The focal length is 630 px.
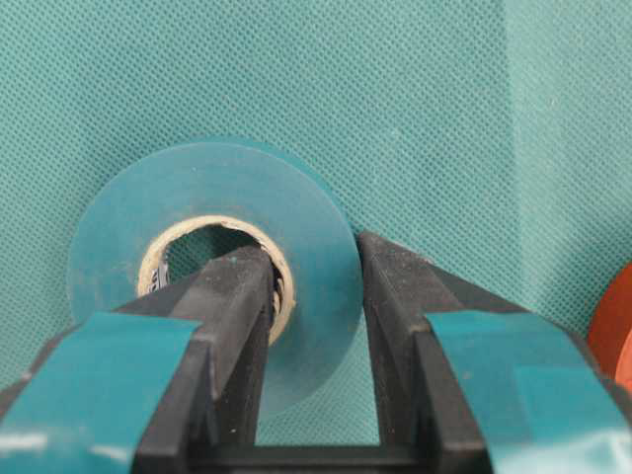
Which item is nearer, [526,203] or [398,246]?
[398,246]

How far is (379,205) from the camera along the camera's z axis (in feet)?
0.54

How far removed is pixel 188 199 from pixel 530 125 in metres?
0.09

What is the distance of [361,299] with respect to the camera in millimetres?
143

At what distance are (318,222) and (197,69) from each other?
2.07 inches

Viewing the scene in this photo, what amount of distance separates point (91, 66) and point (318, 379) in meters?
0.10

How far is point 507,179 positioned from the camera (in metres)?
0.16

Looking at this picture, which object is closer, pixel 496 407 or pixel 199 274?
pixel 496 407

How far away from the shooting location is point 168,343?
8.1 centimetres

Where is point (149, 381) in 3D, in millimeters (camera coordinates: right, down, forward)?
(-19, 18, 73)

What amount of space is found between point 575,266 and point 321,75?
0.274 ft

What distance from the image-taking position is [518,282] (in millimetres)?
169

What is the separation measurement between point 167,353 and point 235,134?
9.0cm

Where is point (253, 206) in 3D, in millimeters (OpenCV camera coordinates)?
(-12, -4, 136)

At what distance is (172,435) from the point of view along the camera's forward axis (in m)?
0.07

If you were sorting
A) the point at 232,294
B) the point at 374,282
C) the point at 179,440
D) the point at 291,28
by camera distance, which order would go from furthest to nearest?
1. the point at 291,28
2. the point at 374,282
3. the point at 232,294
4. the point at 179,440

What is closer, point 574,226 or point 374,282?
point 374,282

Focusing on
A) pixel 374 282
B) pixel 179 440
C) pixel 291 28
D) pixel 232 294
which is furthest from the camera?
pixel 291 28

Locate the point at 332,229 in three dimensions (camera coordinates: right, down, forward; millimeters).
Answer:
(5, 1, 137)

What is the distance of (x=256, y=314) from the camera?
0.391 ft

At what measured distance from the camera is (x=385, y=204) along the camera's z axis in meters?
0.17

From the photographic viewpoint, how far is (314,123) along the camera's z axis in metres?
0.16

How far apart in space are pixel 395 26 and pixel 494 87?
0.03m
